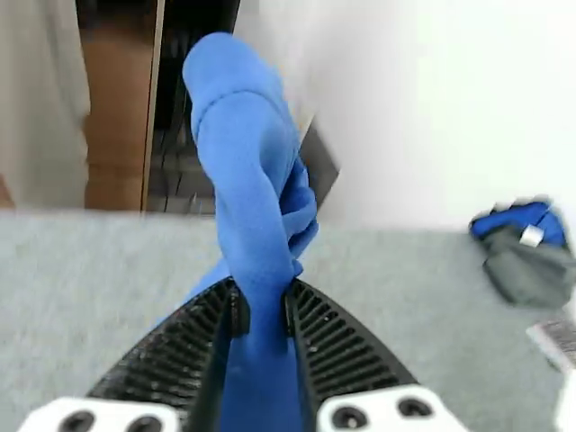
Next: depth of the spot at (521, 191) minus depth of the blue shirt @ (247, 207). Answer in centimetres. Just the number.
51.2
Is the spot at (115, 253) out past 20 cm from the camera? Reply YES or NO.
YES
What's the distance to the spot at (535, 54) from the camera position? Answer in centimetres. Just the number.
58.7
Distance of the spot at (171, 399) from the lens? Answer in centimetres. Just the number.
7.8
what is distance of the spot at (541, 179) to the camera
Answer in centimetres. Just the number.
59.7
